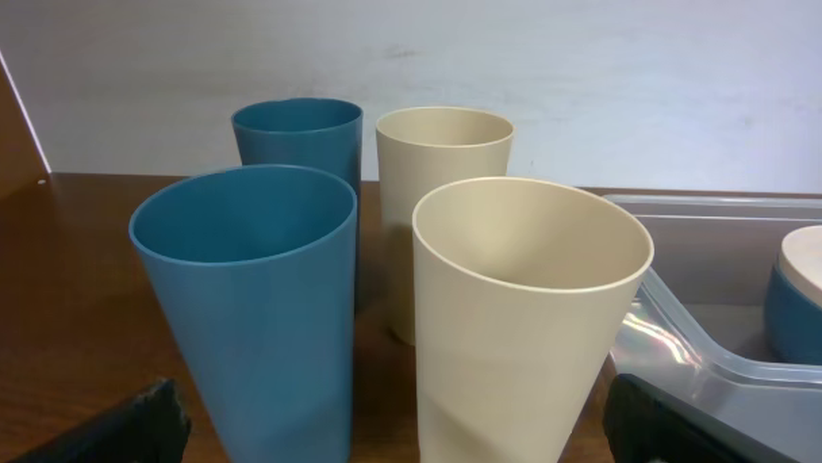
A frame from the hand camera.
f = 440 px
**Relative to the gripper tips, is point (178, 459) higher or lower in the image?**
Lower

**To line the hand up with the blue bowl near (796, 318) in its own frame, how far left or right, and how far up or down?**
Right: 27.7 centimeters, then down: 10.7 centimeters

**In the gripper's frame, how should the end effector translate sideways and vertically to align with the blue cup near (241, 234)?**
Left: 8.2 centimeters, then down: 2.4 centimeters

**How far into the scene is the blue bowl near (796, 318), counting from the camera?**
30.3 centimeters

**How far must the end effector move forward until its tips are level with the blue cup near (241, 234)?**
13.7 centimeters

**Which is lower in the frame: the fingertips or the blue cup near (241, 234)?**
The fingertips

